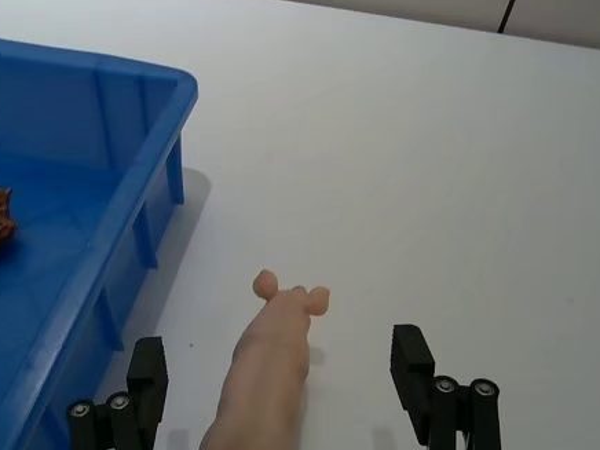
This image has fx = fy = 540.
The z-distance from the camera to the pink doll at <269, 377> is 0.188 meters.
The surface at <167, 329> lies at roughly 0.250 meters from the camera.
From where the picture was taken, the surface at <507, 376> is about 0.255 meters away.
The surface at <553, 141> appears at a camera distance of 0.384 meters.
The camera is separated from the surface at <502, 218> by 0.326 meters.
